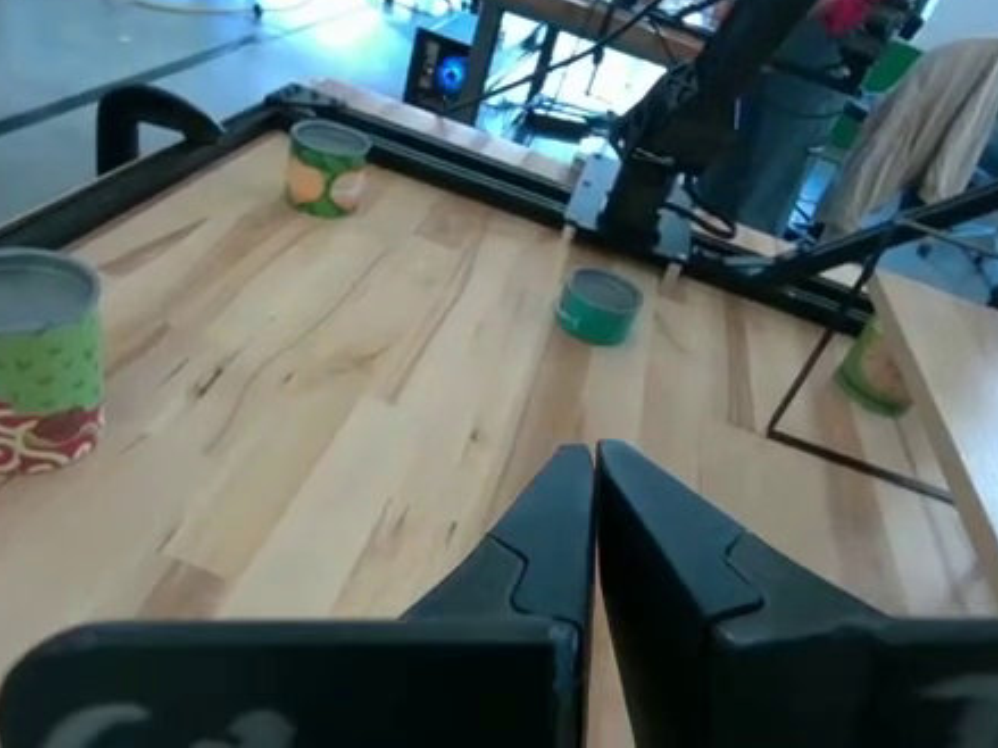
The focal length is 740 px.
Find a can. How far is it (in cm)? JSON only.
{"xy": [7, 296], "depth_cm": 32.4}
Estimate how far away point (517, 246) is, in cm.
67.3
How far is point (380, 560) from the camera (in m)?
0.365
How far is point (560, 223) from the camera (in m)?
0.722
